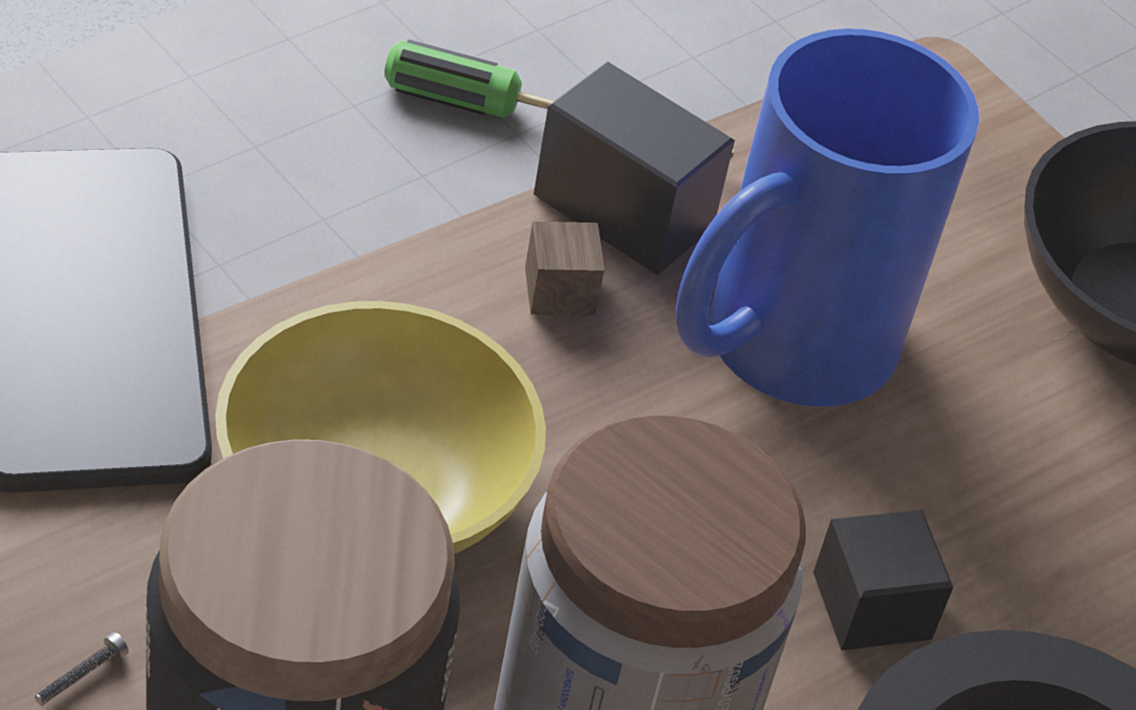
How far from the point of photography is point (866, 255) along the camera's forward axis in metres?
0.742

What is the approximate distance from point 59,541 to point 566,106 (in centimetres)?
22.5

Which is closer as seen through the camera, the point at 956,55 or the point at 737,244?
the point at 737,244

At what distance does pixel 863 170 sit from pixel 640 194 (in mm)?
111

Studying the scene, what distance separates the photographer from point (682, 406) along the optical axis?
787 mm

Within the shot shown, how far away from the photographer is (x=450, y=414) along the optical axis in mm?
761

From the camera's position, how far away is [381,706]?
0.574 meters

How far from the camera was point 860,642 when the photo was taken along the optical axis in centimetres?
72.6

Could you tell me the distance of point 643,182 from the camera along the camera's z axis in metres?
0.803

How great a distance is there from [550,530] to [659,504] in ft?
0.096

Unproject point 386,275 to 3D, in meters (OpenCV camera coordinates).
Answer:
(-0.061, -0.027, 0.809)

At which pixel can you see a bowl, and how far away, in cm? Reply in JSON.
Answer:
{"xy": [396, 403], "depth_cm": 76.4}

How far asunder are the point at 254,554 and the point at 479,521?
13.8cm

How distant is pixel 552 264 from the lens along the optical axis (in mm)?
792

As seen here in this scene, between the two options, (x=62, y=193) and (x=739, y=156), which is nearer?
(x=62, y=193)

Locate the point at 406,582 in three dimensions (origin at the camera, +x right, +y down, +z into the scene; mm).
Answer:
(-39, 54, 576)

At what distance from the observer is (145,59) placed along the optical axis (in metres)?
0.866

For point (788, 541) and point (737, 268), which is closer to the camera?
point (788, 541)
